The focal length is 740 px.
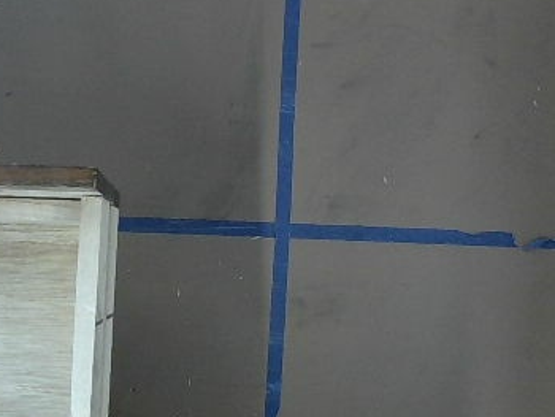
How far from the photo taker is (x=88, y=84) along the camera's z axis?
46.4 centimetres

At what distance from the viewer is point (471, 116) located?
48.7cm

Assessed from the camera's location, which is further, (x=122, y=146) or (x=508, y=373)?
(x=508, y=373)

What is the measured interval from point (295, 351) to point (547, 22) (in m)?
0.27

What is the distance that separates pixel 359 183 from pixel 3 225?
228 millimetres

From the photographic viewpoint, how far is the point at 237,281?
47.9 centimetres

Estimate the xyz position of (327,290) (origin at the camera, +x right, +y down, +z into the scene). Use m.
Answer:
(0.032, 0.054, 0.485)

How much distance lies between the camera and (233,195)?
1.562 ft

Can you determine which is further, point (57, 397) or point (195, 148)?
point (195, 148)

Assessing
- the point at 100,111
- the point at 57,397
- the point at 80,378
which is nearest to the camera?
the point at 80,378

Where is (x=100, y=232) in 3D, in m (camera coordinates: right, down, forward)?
(-0.078, 0.011, 0.323)

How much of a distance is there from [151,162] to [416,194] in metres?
0.17

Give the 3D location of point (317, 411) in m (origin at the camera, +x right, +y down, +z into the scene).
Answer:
(0.027, 0.135, 0.489)

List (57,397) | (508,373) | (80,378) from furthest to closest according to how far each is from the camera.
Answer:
(508,373), (57,397), (80,378)

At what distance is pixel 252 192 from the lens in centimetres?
47.7

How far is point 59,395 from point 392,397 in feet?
0.76

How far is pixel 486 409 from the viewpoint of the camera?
0.50 metres

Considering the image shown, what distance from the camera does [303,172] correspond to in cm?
47.9

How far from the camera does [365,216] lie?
0.48 meters

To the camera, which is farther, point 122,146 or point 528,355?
point 528,355

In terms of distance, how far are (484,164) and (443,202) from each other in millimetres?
36

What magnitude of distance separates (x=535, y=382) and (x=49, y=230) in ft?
1.10

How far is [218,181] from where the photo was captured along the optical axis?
0.47 metres
